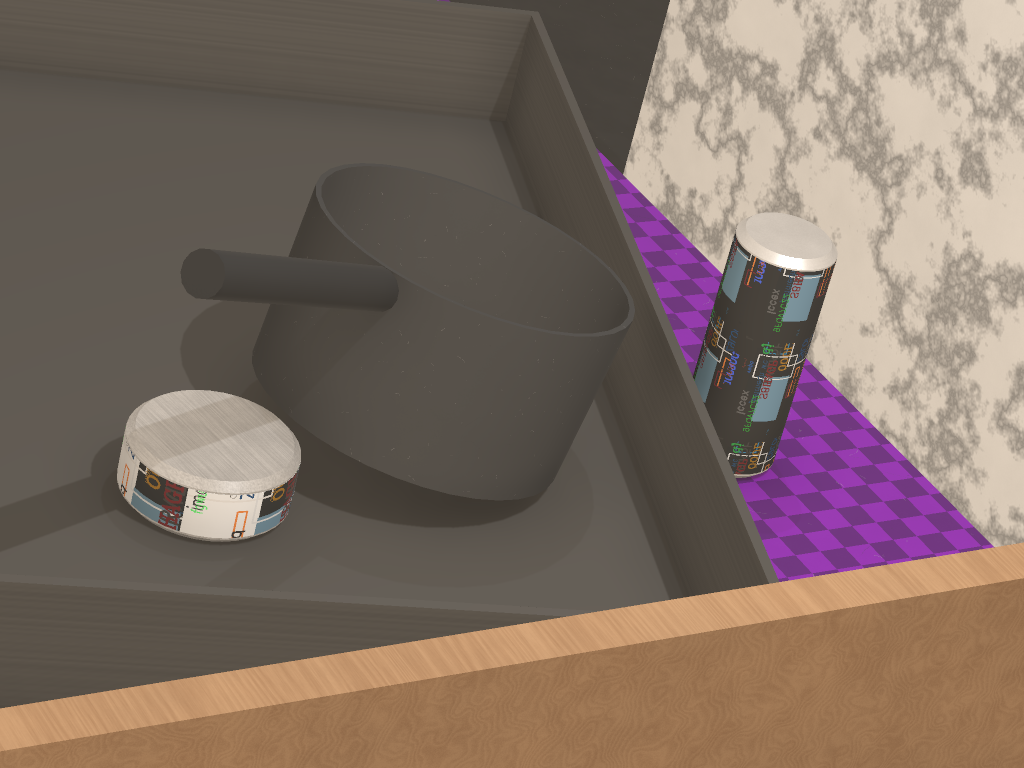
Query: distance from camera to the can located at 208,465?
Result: 1.60 m.
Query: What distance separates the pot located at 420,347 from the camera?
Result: 1.60 m.
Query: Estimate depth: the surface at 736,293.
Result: 1.71 m.
